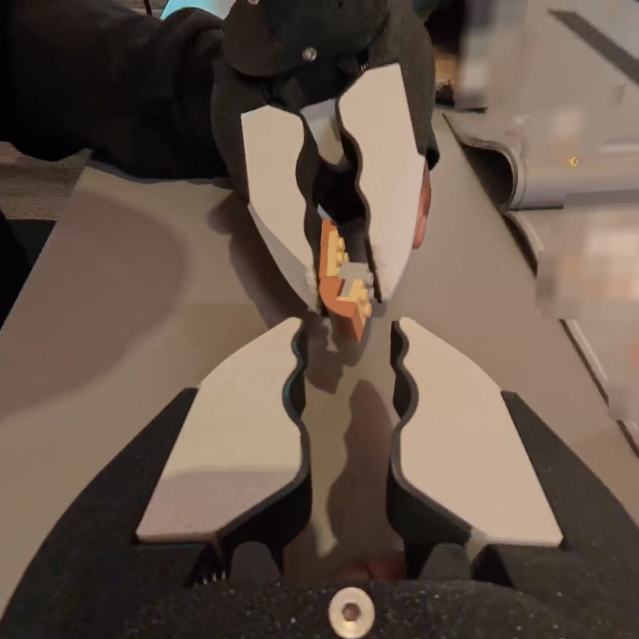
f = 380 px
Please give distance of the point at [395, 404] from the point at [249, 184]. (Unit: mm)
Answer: 109 mm
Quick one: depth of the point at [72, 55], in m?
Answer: 0.283 m
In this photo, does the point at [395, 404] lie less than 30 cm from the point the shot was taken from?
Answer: yes
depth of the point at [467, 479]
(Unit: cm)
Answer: 6.8 cm
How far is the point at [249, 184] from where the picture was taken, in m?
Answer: 0.164 m
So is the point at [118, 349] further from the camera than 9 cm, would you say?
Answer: yes
